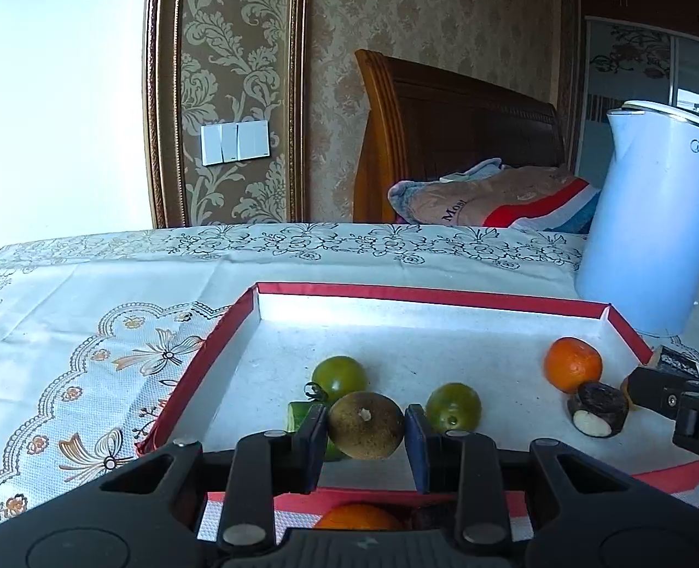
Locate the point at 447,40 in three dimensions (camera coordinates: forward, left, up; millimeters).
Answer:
(1374, -372, 967)

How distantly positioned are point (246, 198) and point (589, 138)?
10.616 ft

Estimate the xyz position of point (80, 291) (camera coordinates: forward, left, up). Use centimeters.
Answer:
(39.3, 30.5, -0.2)

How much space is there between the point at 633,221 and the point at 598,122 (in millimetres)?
3411

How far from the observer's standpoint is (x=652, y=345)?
1.034ft

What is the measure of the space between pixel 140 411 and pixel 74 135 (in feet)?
2.33

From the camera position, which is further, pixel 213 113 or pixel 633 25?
pixel 633 25

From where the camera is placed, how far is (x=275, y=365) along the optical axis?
0.29 m

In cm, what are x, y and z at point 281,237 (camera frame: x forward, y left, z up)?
(54.3, 9.1, 6.3)

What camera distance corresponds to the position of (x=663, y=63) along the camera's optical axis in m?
2.26

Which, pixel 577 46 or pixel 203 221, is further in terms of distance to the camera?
pixel 577 46

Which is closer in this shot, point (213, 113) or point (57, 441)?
point (57, 441)

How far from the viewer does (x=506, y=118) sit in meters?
1.70

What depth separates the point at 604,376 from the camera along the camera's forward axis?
275 millimetres

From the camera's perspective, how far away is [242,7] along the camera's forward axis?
0.76 meters

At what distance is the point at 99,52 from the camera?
0.61 metres

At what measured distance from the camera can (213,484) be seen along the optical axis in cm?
9.0

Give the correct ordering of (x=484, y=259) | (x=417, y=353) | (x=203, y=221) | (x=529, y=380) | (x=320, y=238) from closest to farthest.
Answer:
1. (x=529, y=380)
2. (x=417, y=353)
3. (x=484, y=259)
4. (x=320, y=238)
5. (x=203, y=221)

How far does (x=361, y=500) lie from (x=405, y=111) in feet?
3.94

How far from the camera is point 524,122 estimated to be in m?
1.87

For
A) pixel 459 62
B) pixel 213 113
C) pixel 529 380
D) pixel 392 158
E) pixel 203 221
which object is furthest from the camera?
pixel 459 62

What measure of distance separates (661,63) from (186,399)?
3.87 m

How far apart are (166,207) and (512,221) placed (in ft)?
2.76
